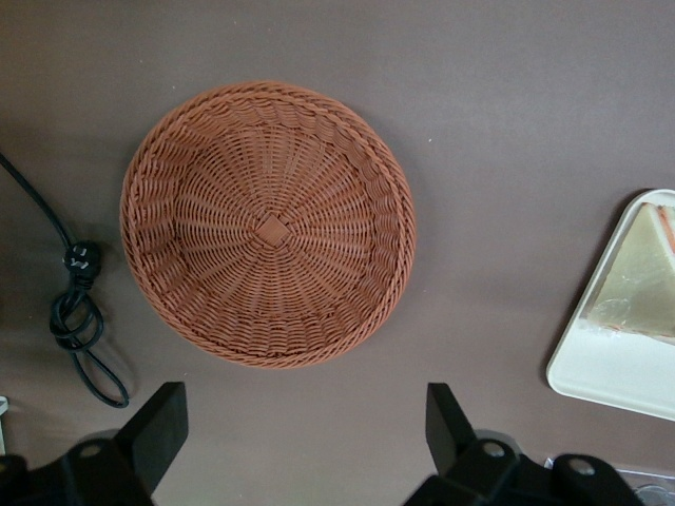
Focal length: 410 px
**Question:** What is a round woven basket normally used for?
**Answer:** Holding or serving items such as bread or fruit

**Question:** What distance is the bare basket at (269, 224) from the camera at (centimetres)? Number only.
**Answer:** 44.5

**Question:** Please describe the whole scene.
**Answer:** A round wicker basket sits on a plain greyish-brown surface, with a bundled cable to its left. On the right, a white tray holds a wrapped wedge-shaped item that looks like a sandwich. Dark gripper fingers reach in from the bottom edge.

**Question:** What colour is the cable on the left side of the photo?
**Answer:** Black

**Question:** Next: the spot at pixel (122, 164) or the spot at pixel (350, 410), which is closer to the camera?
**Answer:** spot at pixel (122, 164)

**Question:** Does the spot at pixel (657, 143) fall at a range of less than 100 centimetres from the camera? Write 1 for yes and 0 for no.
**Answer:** 1

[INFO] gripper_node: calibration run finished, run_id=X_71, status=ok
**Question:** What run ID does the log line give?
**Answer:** The run ID in the log line is X_71.

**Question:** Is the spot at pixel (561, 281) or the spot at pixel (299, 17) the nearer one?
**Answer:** spot at pixel (299, 17)

